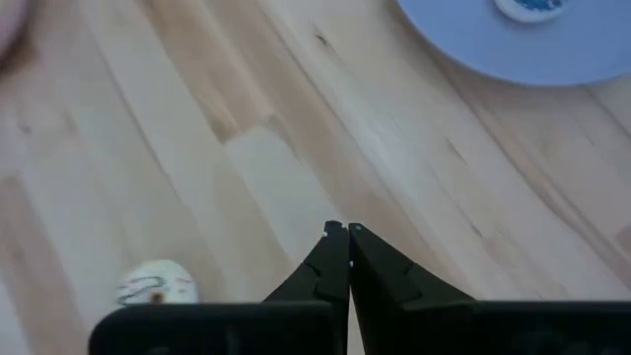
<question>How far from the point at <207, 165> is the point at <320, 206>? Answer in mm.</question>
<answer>approx. 85mm</answer>
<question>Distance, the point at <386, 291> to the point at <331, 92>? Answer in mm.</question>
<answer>approx. 183mm</answer>
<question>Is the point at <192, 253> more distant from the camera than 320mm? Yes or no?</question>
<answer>no</answer>
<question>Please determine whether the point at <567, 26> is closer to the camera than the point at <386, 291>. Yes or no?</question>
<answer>no</answer>
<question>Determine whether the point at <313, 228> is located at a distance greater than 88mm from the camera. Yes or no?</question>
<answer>yes</answer>
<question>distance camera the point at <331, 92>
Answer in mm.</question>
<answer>approx. 226mm</answer>
